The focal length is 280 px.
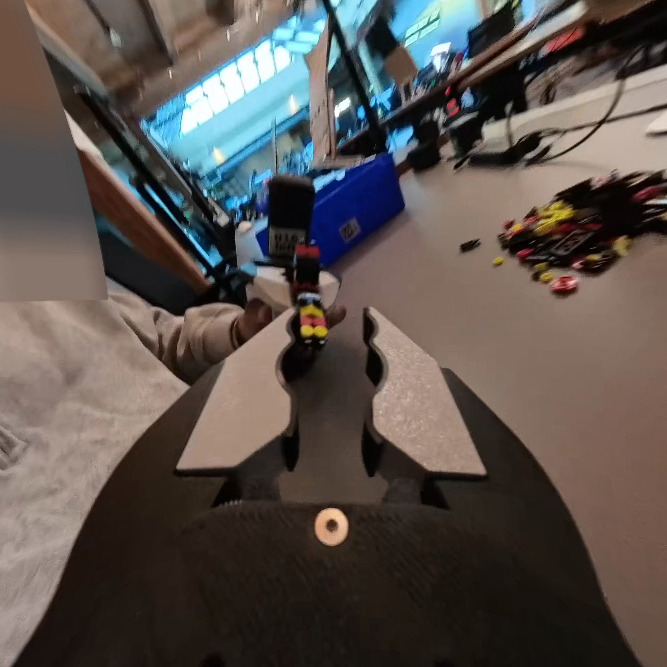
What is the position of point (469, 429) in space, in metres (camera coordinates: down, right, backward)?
(0.025, 0.035, -0.072)

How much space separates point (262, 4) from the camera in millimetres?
4759

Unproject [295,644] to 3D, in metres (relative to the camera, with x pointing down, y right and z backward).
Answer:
(0.042, -0.005, -0.038)

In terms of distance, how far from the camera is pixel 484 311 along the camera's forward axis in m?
0.240

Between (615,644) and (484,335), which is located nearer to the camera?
(615,644)

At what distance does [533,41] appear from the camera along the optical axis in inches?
58.97

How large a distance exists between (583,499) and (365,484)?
10.9 cm

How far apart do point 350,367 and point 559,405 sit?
16.3 centimetres

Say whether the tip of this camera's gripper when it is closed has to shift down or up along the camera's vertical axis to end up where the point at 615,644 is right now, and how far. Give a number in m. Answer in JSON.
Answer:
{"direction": "down", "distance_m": 0.060}

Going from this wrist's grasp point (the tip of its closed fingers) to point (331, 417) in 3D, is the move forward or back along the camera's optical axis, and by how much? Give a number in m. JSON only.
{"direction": "forward", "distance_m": 0.087}

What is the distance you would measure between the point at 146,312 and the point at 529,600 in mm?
446

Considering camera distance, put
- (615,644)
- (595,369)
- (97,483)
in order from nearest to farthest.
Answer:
(615,644) < (595,369) < (97,483)

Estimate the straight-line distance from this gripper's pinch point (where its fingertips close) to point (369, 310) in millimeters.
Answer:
30

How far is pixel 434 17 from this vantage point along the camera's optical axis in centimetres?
499.1

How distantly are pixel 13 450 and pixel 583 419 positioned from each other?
12.94 inches

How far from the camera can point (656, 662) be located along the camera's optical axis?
0.088 meters

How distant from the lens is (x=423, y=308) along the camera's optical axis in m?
0.287

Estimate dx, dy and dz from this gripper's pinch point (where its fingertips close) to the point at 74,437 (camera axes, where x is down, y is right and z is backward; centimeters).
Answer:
(9.0, -18.8, -5.1)

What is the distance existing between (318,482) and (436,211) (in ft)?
1.471

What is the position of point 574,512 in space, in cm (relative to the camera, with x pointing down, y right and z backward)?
(7.8, 10.5, -12.2)

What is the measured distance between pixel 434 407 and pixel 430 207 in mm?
502

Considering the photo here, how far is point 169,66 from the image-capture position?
4685mm

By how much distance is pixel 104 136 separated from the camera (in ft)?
15.849

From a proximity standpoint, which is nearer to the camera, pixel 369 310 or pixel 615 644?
pixel 615 644

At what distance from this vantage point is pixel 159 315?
41.3 cm

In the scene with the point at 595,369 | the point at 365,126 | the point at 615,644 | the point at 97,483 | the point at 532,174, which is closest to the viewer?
the point at 615,644
